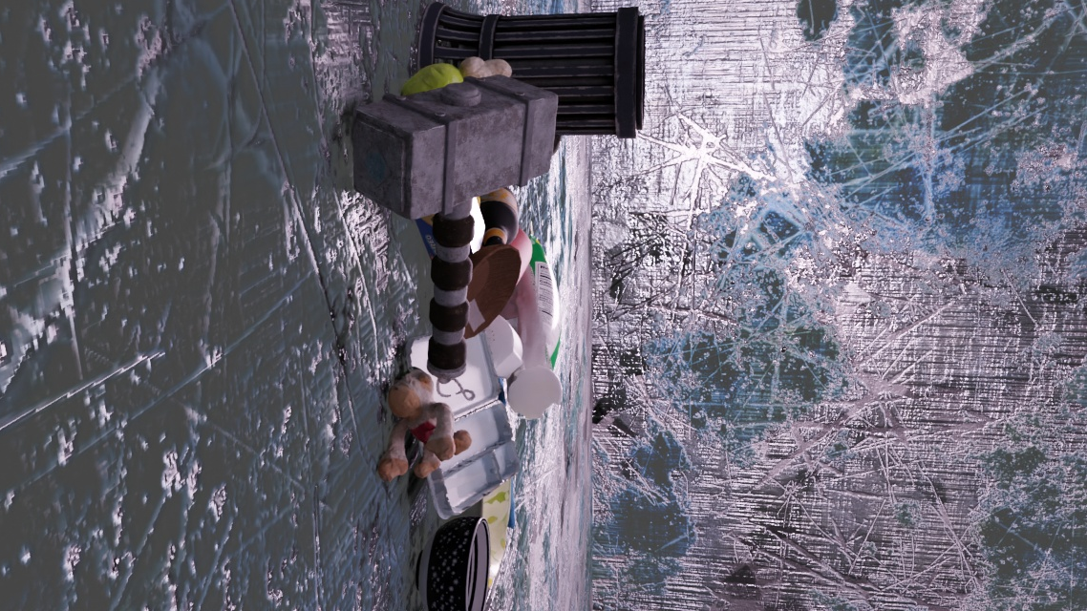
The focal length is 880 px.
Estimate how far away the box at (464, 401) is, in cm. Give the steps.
Edge pixels: (425, 336), (455, 516)
Physical size: about 20.0 cm
Size in the image = sqrt((455 - 425)^2 + (516 - 336)^2) = 182 px
Distance = focal length * physical size / size in the image = 880 * 20.0 / 182 = 96.7 cm
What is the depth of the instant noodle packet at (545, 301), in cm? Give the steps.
Edge pixels: (531, 235), (554, 367)
Physical size: about 21.8 cm
Size in the image = sqrt((554 - 531)^2 + (367 - 235)^2) = 134 px
Distance = focal length * physical size / size in the image = 880 * 21.8 / 134 = 143.2 cm
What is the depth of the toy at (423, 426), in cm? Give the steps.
Edge pixels: (422, 369), (422, 478)
Physical size: about 10.2 cm
Size in the image = 478 - 369 = 109 px
Distance = focal length * physical size / size in the image = 880 * 10.2 / 109 = 82.3 cm
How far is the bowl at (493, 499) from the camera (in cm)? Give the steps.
Edge pixels: (474, 414), (490, 589)
Physical size: about 22.0 cm
Size in the image = sqrt((490 - 474)^2 + (589 - 414)^2) = 176 px
Distance = focal length * physical size / size in the image = 880 * 22.0 / 176 = 110.0 cm
